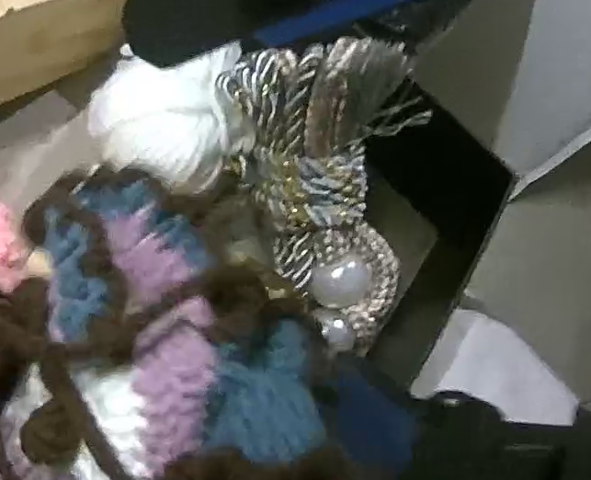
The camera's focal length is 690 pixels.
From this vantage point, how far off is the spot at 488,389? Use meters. 0.275
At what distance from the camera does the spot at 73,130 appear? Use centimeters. 23.6
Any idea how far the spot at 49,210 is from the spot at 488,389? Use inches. 8.2
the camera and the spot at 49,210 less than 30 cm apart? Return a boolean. true
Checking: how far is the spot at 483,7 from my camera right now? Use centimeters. 50.1
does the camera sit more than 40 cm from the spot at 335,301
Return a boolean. false
